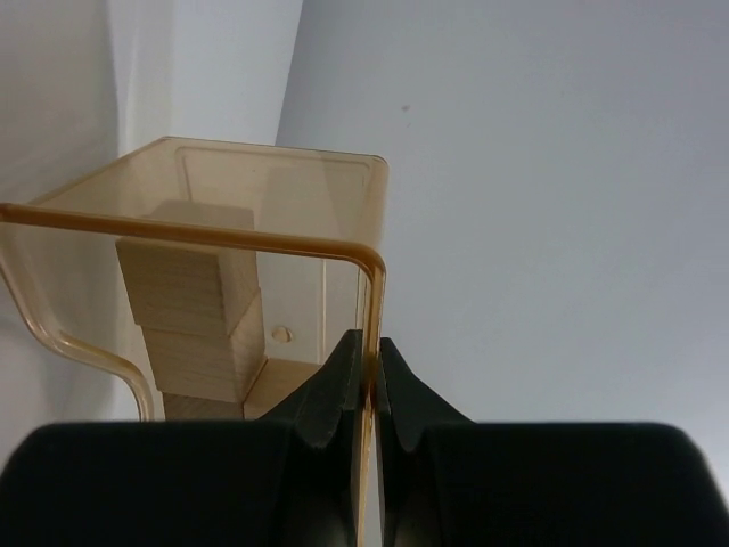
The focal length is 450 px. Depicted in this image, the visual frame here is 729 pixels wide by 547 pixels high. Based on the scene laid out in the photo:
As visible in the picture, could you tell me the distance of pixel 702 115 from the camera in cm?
51.5

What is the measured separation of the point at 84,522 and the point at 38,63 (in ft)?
0.34

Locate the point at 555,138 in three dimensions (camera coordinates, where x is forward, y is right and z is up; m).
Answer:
(0.544, 0.223, 0.172)

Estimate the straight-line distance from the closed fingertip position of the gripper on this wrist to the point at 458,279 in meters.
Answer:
0.53

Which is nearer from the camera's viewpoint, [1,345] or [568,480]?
[568,480]

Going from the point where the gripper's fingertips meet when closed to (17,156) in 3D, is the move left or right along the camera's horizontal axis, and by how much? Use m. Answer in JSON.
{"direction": "left", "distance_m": 0.074}

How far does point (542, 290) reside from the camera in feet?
2.19

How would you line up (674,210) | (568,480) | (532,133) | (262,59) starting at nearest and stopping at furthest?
(568,480) → (262,59) → (532,133) → (674,210)

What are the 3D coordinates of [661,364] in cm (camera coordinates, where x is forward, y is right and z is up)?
(73.6, 47.8, -14.1)

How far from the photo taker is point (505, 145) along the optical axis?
55.3 centimetres

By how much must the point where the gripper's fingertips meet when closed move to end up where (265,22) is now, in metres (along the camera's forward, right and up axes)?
(0.133, -0.065, 0.184)

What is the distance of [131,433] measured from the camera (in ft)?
0.11

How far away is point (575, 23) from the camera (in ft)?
1.53

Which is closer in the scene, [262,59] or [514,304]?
[262,59]

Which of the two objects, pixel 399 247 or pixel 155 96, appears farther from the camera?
pixel 399 247

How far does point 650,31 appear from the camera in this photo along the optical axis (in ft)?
1.53

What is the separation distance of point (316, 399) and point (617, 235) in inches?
24.79

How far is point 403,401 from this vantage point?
8.6 cm

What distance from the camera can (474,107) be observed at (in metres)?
0.53

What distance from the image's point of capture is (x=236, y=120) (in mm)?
285

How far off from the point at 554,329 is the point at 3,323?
70.7 centimetres

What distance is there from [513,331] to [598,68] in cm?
38.6

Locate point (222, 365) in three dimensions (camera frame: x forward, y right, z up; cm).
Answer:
(15.5, -5.2, -3.0)

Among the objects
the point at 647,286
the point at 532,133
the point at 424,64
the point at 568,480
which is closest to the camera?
the point at 568,480

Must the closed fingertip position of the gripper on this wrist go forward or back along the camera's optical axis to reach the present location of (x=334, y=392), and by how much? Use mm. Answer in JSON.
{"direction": "back", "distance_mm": 57}

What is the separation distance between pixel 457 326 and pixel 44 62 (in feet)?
2.19

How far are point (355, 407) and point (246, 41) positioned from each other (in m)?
0.24
